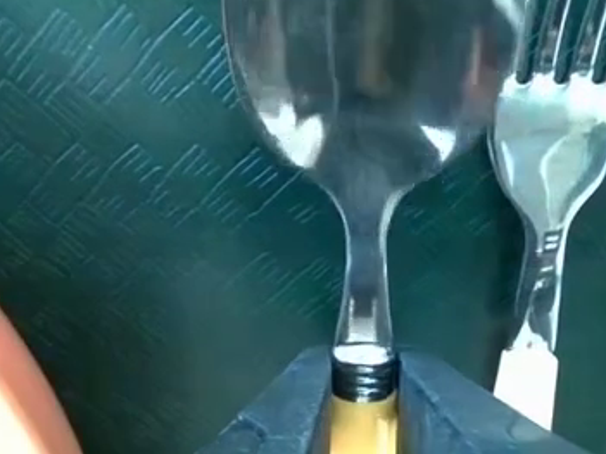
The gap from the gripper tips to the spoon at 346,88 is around 5.3 cm.
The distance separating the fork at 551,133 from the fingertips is 5.5 cm.
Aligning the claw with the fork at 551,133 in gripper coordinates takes 3.2 cm right and 4.4 cm up.
